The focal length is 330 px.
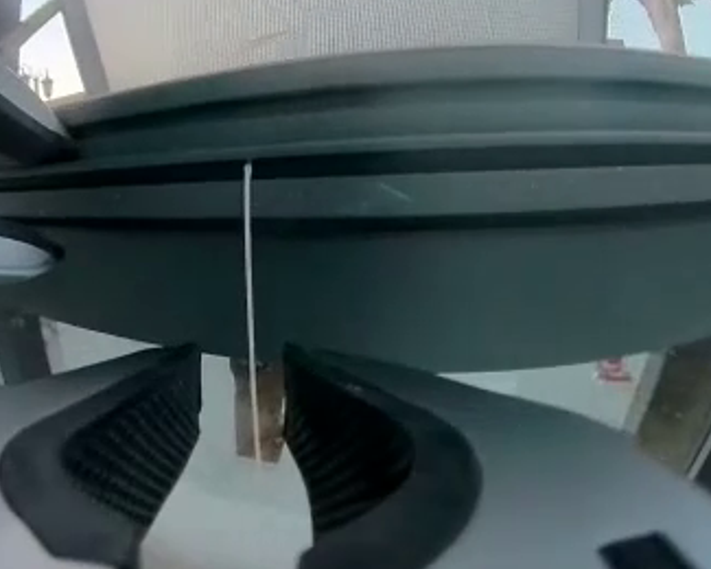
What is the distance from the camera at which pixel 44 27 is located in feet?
0.76

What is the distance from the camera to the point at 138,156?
10.7cm

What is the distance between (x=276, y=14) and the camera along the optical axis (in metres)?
0.33

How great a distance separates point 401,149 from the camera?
11.8 cm

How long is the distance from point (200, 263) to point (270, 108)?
0.245 feet

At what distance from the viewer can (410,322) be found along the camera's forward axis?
0.15m

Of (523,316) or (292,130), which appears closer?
(292,130)

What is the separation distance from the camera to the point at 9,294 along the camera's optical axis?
0.15 meters

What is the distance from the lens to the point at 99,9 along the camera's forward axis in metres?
0.28

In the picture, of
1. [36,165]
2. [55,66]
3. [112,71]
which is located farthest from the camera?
[112,71]

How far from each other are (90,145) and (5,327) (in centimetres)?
41.1

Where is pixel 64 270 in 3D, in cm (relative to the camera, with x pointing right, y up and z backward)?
(-15.7, -0.3, -13.9)

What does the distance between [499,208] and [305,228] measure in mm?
78

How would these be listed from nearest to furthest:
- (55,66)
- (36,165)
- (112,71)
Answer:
(36,165), (55,66), (112,71)

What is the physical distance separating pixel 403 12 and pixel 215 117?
38.7 centimetres

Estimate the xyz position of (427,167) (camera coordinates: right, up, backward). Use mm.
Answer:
(28, 42, -122)

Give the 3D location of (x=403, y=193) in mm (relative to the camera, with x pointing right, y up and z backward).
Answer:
(19, 33, -125)

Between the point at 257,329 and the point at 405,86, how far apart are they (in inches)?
4.62

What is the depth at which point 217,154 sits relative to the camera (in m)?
0.11

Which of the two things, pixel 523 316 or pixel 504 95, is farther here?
pixel 523 316

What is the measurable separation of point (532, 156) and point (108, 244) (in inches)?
7.24

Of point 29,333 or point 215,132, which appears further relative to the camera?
point 29,333

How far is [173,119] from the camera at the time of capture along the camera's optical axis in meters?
0.11
